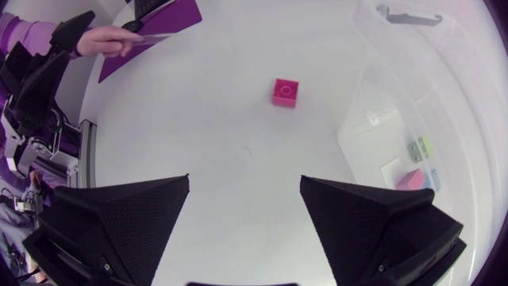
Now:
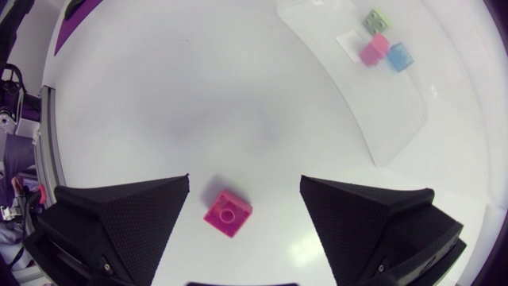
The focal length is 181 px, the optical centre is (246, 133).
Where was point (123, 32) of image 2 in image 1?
[179, 105]
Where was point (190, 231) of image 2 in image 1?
out of view
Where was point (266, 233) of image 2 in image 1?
out of view
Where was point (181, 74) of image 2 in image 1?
[240, 187]
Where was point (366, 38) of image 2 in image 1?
[407, 166]
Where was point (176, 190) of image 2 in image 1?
on the gripper
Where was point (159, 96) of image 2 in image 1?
[216, 201]
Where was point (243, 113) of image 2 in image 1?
[289, 235]
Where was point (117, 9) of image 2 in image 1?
[171, 67]
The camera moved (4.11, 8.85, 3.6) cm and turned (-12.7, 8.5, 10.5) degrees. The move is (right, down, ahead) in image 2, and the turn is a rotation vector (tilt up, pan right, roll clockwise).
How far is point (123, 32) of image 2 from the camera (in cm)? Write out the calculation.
Same point in image 1: (179, 105)
Lens distortion: too large to triangulate
Depth ≈ 21.1 cm
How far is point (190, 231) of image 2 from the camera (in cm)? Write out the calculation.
Same point in image 1: out of view, so can't triangulate
Depth ≈ 16.5 cm
